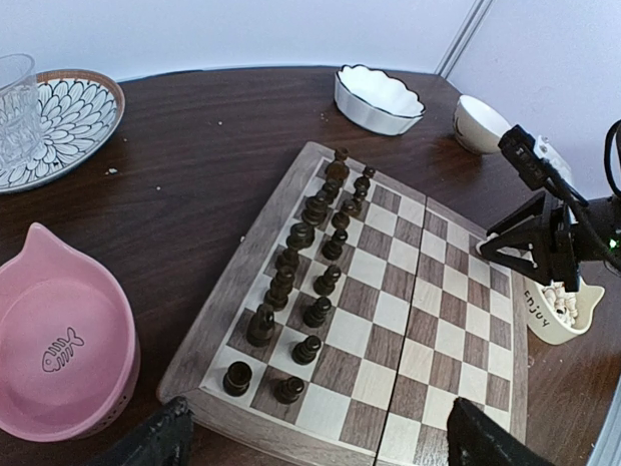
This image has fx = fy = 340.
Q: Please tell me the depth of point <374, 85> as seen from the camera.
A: 49.8 cm
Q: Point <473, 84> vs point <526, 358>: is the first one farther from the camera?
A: yep
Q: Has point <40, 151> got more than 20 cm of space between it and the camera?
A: yep
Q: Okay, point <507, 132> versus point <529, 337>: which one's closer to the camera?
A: point <507, 132>
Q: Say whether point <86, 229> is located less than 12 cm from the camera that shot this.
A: nope
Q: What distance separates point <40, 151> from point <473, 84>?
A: 87.6 cm
